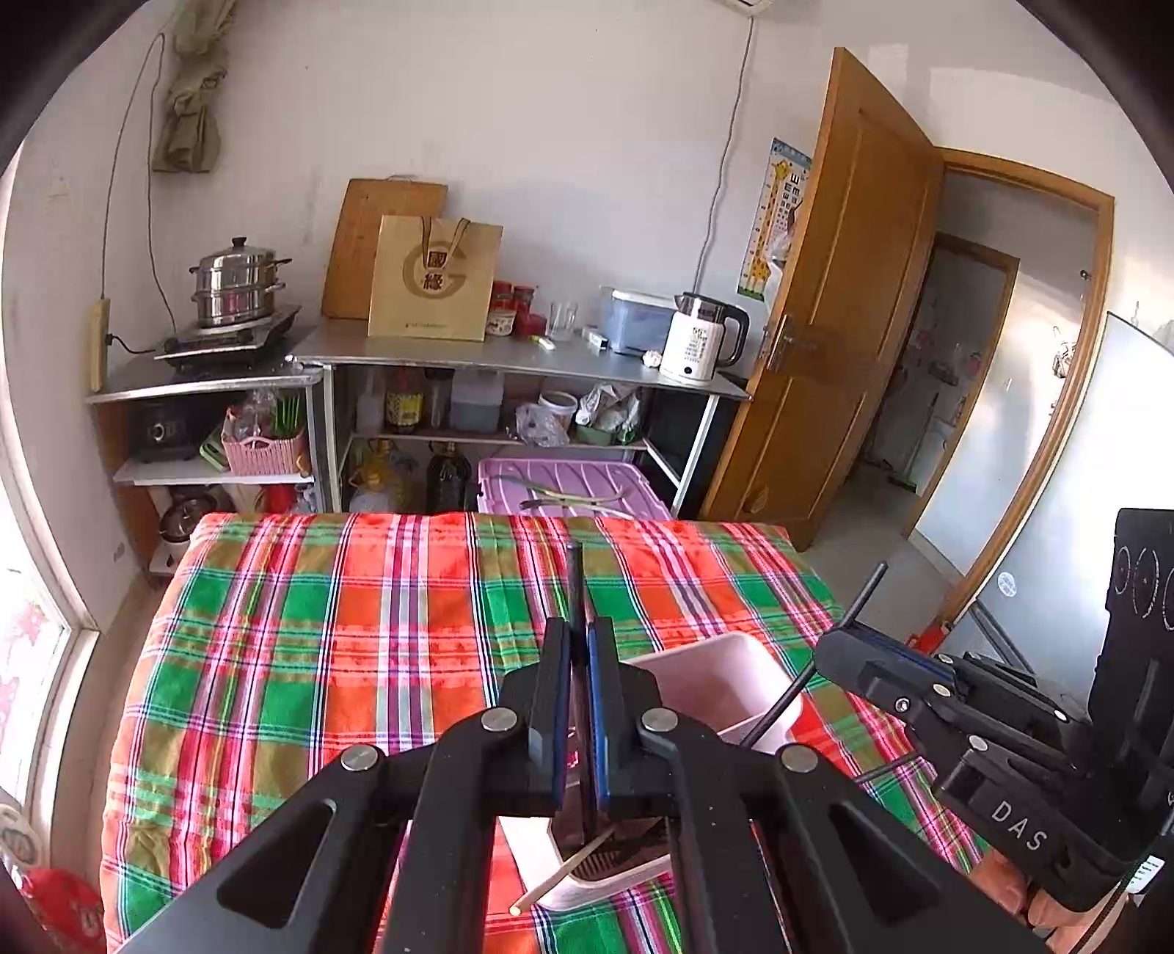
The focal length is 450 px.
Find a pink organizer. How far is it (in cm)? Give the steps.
Pixel: (499, 475)
Opposite edges: (479, 484), (652, 491)
Size in pixels = √((652 - 479)² + (491 - 484)²) = 173 px
Physical size ≈ 53.5 cm
Distance = focal length · physical size / size in pixels = 450 · 53.5 / 173 = 139.2 cm
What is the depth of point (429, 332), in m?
1.046
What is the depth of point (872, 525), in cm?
242.7
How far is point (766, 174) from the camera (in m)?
1.214
